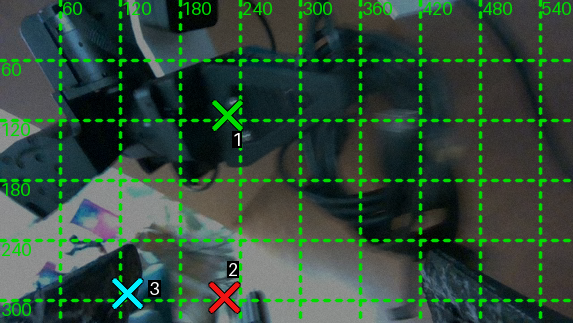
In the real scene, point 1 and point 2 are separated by 267.8 cm, point to point.
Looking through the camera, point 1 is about 16.6 cm away.
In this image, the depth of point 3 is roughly 8.7 cm.
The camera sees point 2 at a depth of 250.5 cm.
